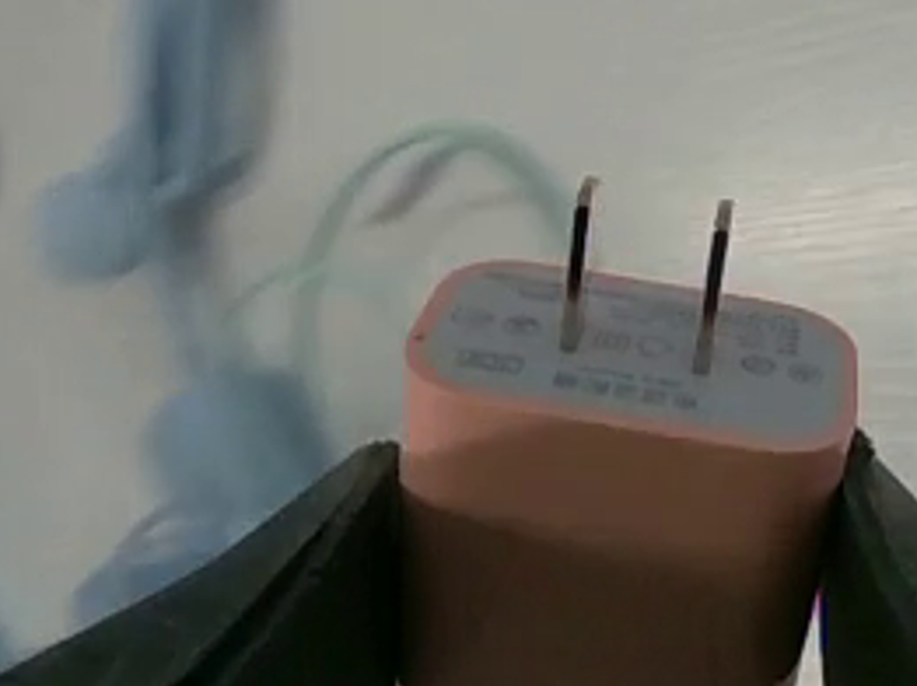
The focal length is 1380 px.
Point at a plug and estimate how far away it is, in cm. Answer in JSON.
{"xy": [621, 460], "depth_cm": 11.9}
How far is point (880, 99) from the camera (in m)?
0.299
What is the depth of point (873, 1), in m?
0.299
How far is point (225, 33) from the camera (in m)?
0.430
